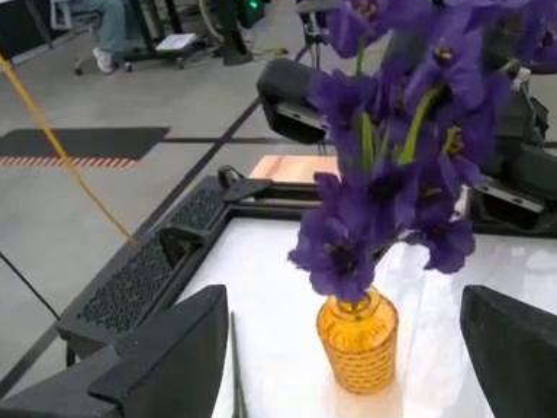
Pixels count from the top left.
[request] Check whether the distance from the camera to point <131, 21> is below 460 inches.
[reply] yes
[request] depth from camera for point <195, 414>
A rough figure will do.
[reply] around 8 centimetres
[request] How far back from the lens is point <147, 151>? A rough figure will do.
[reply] around 314 centimetres
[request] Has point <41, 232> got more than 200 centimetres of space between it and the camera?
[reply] yes
